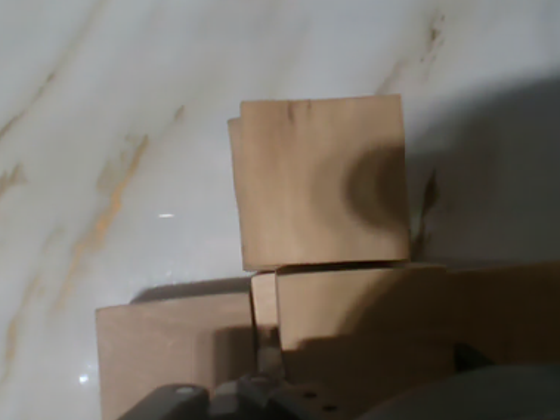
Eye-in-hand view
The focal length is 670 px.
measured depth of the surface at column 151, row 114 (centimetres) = 31
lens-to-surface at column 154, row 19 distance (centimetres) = 31
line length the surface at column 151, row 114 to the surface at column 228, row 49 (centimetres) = 5
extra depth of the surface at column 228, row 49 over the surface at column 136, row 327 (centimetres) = 7
